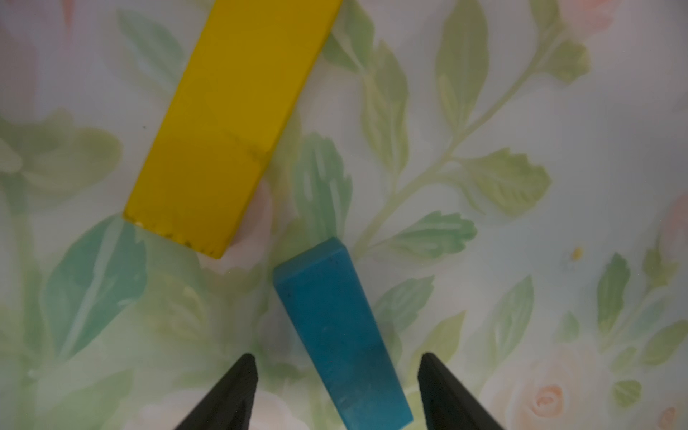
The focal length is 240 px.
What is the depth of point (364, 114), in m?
0.097
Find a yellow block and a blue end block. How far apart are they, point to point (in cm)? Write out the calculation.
Yellow block: at (261, 41), depth ≈ 7.2 cm
Blue end block: at (319, 288), depth ≈ 8.8 cm
Gap across the image ≈ 7.5 cm
Depth gap = 8.8 − 7.2 = 1.6 cm
Straight-line distance = √(gap across the image² + depth gap²) = √(7.5² + 1.6²) = 7.7 cm
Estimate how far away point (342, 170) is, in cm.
9.9
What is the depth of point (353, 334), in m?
0.094
